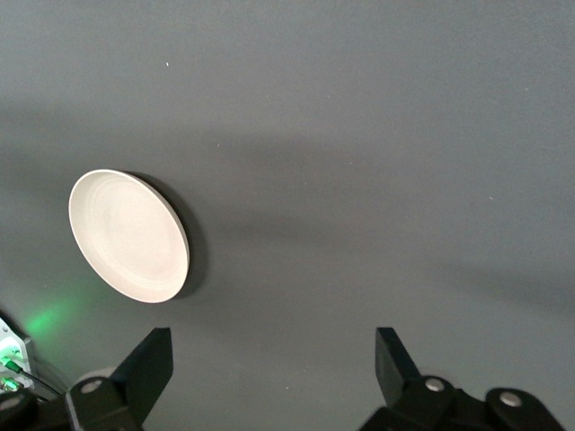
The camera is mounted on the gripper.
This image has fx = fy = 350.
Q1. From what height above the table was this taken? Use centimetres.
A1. The camera is 33.4 centimetres above the table.

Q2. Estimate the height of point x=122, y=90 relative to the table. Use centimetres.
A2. Relative to the table, the height of point x=122, y=90 is 0.0 centimetres.

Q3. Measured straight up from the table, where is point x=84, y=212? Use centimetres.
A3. Measured up from the table, point x=84, y=212 is at 1.8 centimetres.

